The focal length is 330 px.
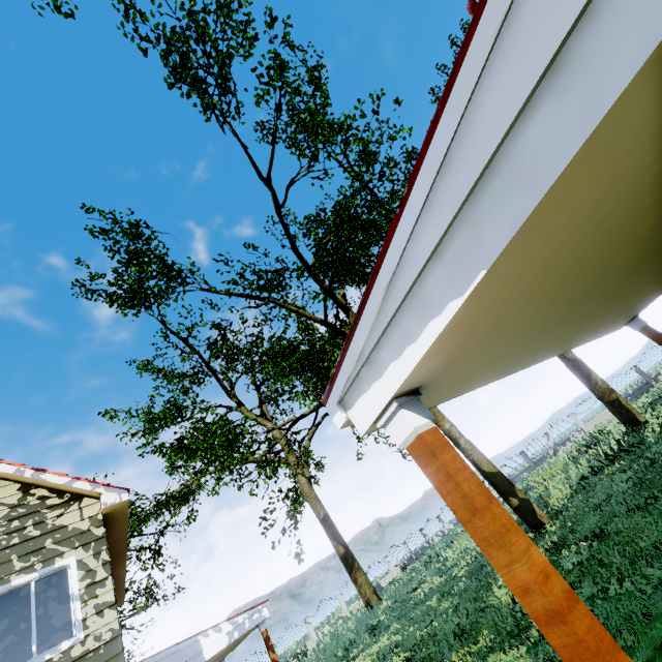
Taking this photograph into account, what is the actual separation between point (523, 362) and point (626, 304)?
1.99m

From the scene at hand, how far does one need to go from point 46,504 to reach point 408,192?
928 cm

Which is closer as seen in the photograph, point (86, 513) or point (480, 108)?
point (480, 108)

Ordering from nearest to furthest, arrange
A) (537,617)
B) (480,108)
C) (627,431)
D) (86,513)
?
(480,108)
(537,617)
(86,513)
(627,431)

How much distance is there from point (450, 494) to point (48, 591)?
831 cm

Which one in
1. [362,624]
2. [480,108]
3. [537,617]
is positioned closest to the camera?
[480,108]

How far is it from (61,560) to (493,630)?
893 centimetres

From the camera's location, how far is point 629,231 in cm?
174

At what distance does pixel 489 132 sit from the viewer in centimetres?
108

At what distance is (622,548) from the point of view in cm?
670

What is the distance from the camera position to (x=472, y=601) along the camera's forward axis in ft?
30.3

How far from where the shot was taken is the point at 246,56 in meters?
12.6

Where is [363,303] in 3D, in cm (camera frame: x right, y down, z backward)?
(16, -13, -159)

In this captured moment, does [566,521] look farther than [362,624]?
No

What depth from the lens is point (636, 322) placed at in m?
5.13

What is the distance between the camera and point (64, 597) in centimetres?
602

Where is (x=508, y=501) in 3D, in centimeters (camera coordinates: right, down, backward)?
(684, 656, -1276)

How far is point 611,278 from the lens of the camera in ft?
7.63

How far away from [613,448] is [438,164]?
19.2 metres

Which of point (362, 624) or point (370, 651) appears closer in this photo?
point (370, 651)

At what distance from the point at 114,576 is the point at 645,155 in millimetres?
13919

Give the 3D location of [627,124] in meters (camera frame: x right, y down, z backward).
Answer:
(0.86, -0.60, -0.96)

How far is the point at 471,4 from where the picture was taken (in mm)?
4027
